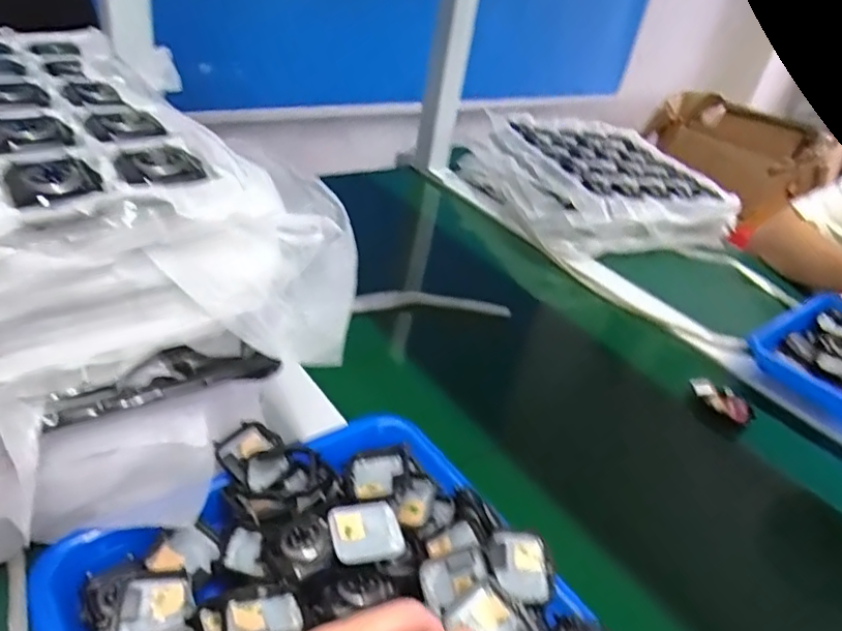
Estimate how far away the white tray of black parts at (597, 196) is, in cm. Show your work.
Opposite edges: (488, 113), (699, 249)
True size ≈ 36.7 cm
Size in pixels = √((699 − 488)² + (249 − 113)²) = 251 px
Focal length ≈ 610 px
Distance from the camera = focal length × true size / size in pixels = 610 × 36.7 / 251 = 89.2 cm
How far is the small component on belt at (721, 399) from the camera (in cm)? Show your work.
Opposite edges: (693, 378), (749, 421)
True size ≈ 6.7 cm
Size in pixels = √((749 − 693)² + (421 − 378)²) = 71 px
Distance from the camera = focal length × true size / size in pixels = 610 × 6.7 / 71 = 57.6 cm
